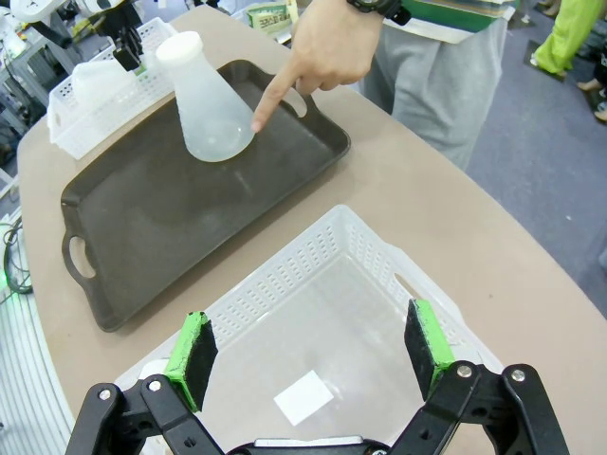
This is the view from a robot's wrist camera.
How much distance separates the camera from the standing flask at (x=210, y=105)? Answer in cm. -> Close to 38.6cm.
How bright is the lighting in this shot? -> Bright and fairly even
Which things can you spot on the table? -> There is a dark tray, a translucent flask with a white cap, and white plastic baskets, one of them holding a small white square.
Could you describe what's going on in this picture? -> A person's hand is pointing at a translucent conical flask with a white cap, which is on a dark tray with handles. In the foreground, a black gripper with green-edged fingertips hovers over a white plastic basket on a tan table. Another white basket and part of a robot arm can be seen behind the tray.
